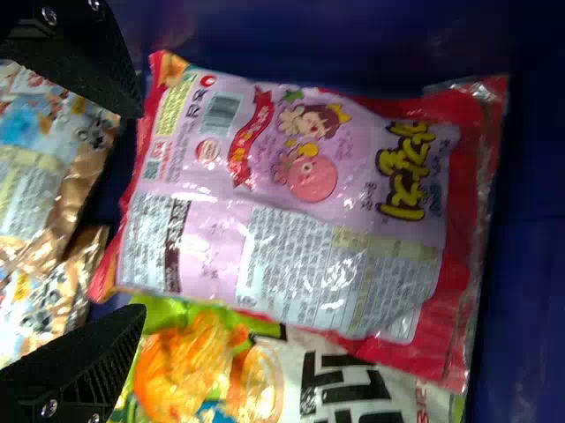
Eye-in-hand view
(1) From the camera, how far is the green-and-white bag at (x=353, y=383)?
1: 10.2cm
2: 19.1cm
Solution: 2
(2) How far do you reckon the surface at (x=89, y=220) is from the green-and-white bag at (x=353, y=383)?
1: 31.6cm
2: 22.4cm
Solution: 2
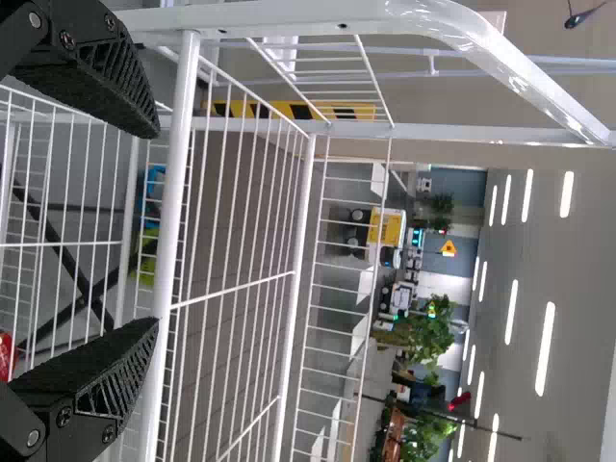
(3) From the camera, how far is the surface at (x=602, y=88)?
1: 121.0cm
2: 251.1cm
Solution: 1
(4) How far do you reckon the surface at (x=524, y=25) is from the surface at (x=455, y=132)?
1: 187.8cm
2: 121.3cm
Solution: 2
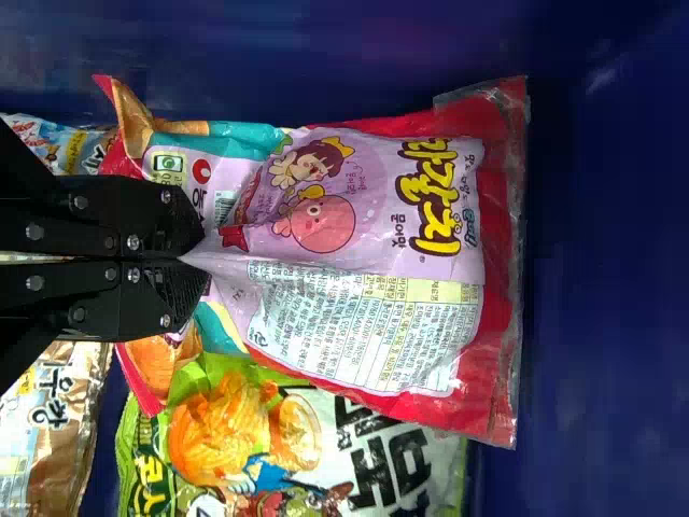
(5) From the camera, how far is the surface at (x=535, y=320)?
1: 7.8cm
2: 23.1cm
3: 13.5cm
Solution: 2
(6) How far do you reckon the surface at (x=556, y=330) is from the green snack bag at (x=323, y=452)?
1: 13.9cm
2: 28.7cm
Solution: 1
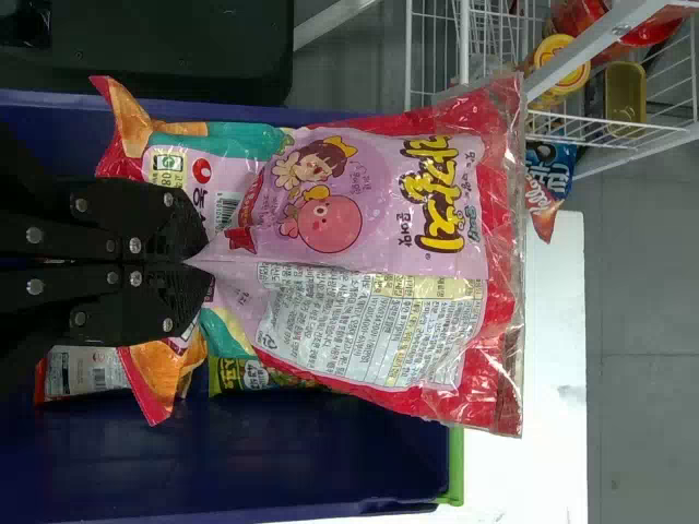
(7) From the camera, how far is the surface at (x=666, y=394)?
1: 111.1cm
2: 231.4cm
Solution: 1
(8) How far do you reckon the surface at (x=643, y=382) is from the surface at (x=666, y=394)?
1: 7.2cm
2: 15.1cm
Solution: 1
